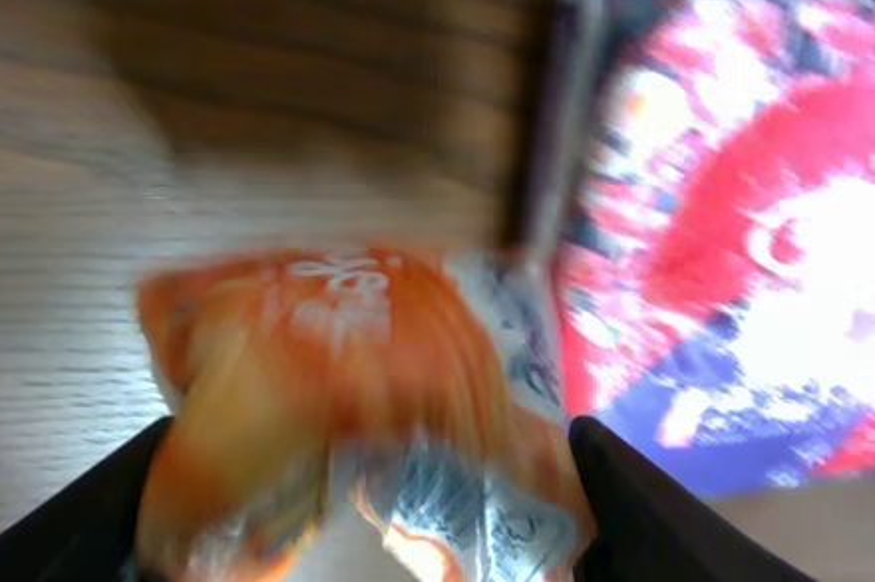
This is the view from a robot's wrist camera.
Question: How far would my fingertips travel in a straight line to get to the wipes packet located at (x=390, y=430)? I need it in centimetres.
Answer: 1.3 centimetres

